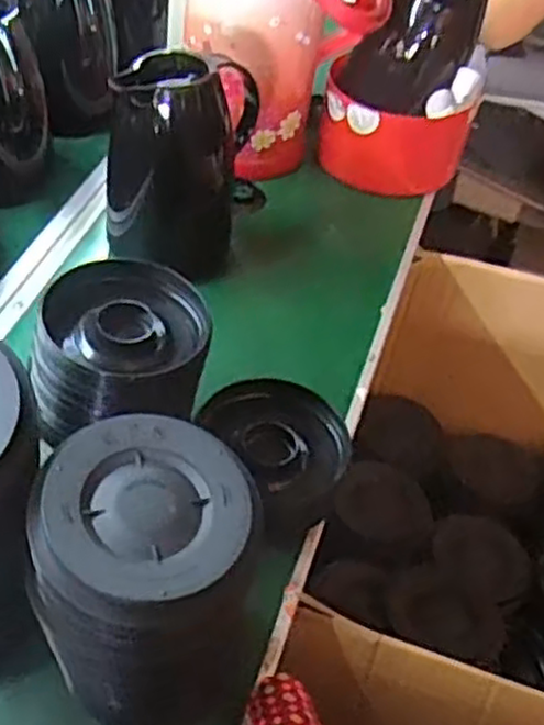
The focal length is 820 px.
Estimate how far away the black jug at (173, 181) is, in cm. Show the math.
Edges: (194, 51), (151, 262)
Physical size ≈ 21.1 cm
Apparent size = √((194 − 151)² + (262 − 51)²) = 215 px
Depth = focal length × physical size ÷ apparent size = 820 × 21.1 ÷ 215 = 80.5 cm
